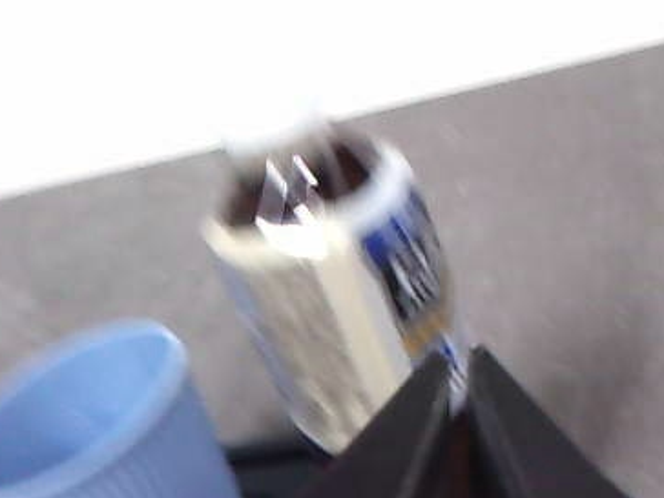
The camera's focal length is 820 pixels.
When shrinking the frame from the left edge only, which survives the crop longest, the dark bottle located at [334, 294] or the cup?
Answer: the dark bottle
If this photo were turned upside down, would the cup show up to the right or left of the dark bottle located at [334, 294]?
Answer: right
If this photo were turned upside down, which would then appear higher in it: the dark bottle located at [334, 294] or the cup?
Answer: the cup
